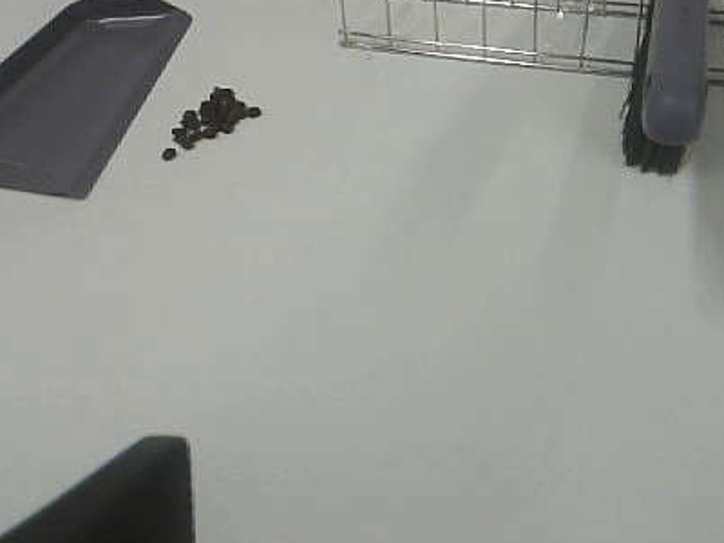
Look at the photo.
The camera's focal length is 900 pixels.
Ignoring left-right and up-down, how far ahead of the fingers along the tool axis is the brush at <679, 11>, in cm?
Around 38.2 cm.

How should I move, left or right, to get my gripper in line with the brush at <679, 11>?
Right.

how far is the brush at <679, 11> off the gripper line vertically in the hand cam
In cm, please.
Up 2.6 cm.

